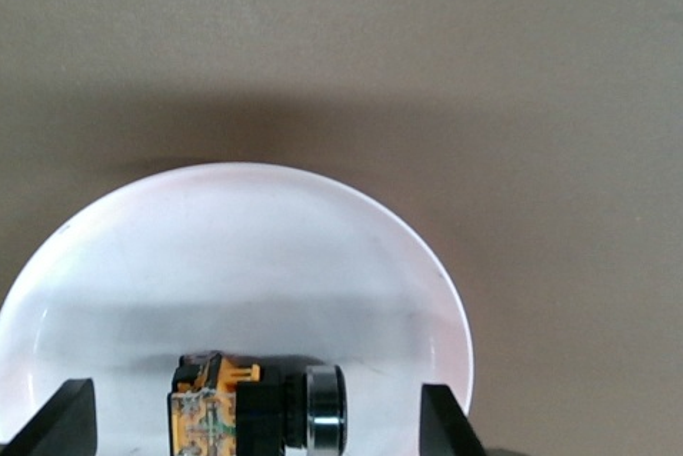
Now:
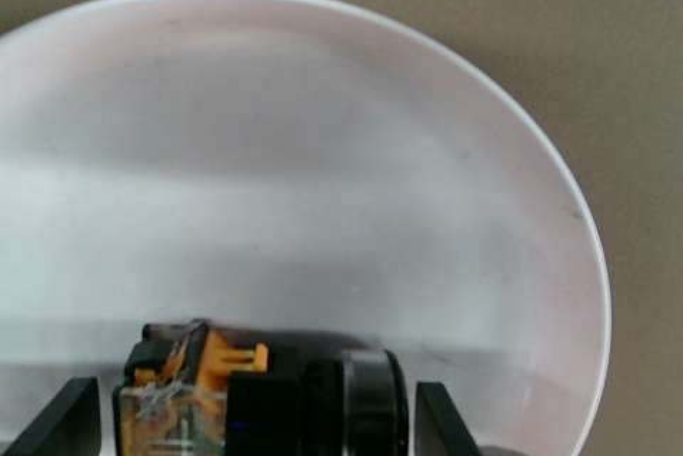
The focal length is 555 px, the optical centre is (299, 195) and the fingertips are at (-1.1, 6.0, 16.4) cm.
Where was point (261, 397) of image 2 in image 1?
[257, 397]
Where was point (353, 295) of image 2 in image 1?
[313, 331]
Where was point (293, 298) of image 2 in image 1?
[275, 334]
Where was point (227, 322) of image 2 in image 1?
[233, 351]
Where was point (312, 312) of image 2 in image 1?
[287, 343]
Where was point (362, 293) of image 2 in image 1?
[319, 330]
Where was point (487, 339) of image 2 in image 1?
[401, 355]
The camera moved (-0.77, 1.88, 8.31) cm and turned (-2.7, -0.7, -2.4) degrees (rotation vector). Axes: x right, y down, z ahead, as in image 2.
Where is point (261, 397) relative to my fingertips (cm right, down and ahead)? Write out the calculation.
Same point in image 1: (257, 397)
Lens distortion: small
Corrected for the turn = (257, 397) rotated by (2.7, 0.7, 2.4) degrees = (257, 366)
Shift in y = 366 - 397 = -31 px
Pixels from centre = 366 - 195 = 171 px
Depth = (focal length * move down - pixels from centre * move ahead) / shift = (555 * 1.88 - 171 * 8.31) / (-31) = (1043.4 - 1421.01) / (-31) = -377.61 / (-31) = 12.2 cm
Right of the camera = (x - centre x) * depth / focal length = (261 - 299) * 12.2 / 555 = -0.8 cm
Down from the camera = (y - centre y) * depth / focal length = (397 - 195) * 12.2 / 555 = 4.4 cm
Offset = (right, down, depth) - fingertips = (-0.8, 4.4, 12.2) - (-1.1, 6.0, 16.4) = (0.3, -1.6, -4.2) cm
Between the fingers? no
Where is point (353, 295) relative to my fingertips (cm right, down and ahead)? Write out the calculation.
Same point in image 1: (313, 331)
Lens distortion: small
Corrected for the turn = (313, 331) rotated by (2.7, 0.7, 2.4) degrees = (314, 304)
Shift in x = 314 - 353 = -39 px
Pixels from centre = 314 - 299 = 15 px
Depth = (focal length * move right - pixels from centre * move ahead) / shift = (555 * (-0.77) - 15 * 8.31) / (-39) = (-427.35 - 124.65) / (-39) = -552 / (-39) = 14.2 cm
Right of the camera = (x - centre x) * depth / focal length = (353 - 299) * 14.2 / 555 = 1.4 cm
Down from the camera = (y - centre y) * depth / focal length = (295 - 195) * 14.2 / 555 = 2.6 cm
Offset = (right, down, depth) - fingertips = (1.4, 2.6, 14.2) - (-1.1, 6.0, 16.4) = (2.5, -3.4, -2.2) cm
Between the fingers? no
